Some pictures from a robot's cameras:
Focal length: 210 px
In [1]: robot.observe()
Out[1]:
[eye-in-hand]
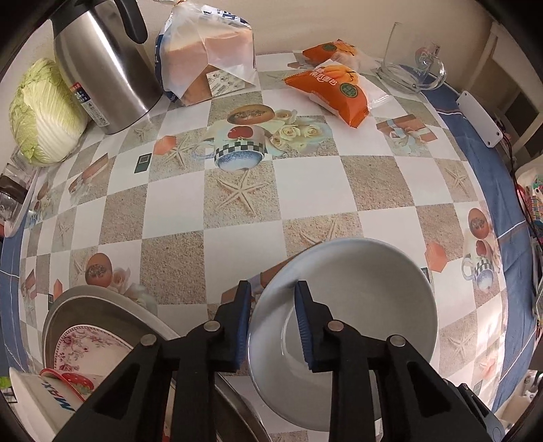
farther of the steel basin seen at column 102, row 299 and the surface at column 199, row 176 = the surface at column 199, row 176
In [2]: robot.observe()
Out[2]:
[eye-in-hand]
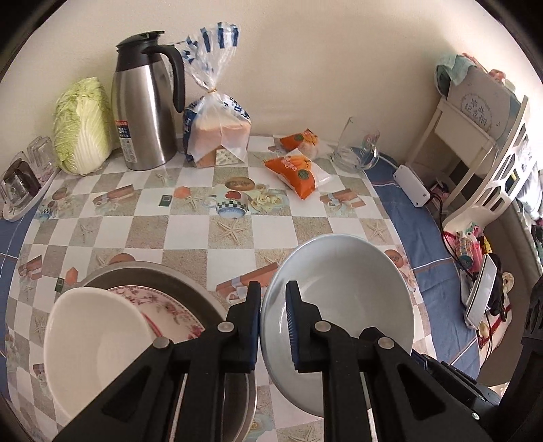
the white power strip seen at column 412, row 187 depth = 439 mm
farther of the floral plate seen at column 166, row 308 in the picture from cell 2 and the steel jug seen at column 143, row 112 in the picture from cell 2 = the steel jug
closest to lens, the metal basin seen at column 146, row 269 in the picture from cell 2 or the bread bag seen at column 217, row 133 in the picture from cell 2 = the metal basin
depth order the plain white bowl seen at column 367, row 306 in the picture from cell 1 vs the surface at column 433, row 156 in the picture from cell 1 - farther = the surface at column 433, row 156 in the picture from cell 1
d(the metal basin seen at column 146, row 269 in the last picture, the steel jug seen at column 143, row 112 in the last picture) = 279 mm
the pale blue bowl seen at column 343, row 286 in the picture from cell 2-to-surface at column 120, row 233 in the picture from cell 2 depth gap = 118 mm
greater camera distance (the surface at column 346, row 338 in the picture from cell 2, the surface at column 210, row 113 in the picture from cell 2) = the surface at column 210, row 113 in the picture from cell 2
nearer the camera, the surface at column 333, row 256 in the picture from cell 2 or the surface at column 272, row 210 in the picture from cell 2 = the surface at column 333, row 256 in the picture from cell 2
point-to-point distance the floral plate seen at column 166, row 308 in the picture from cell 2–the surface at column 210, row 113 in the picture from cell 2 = 300 mm
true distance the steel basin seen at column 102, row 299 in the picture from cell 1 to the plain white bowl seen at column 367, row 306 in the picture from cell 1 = 171 mm
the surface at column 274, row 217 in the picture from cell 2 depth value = 336 mm
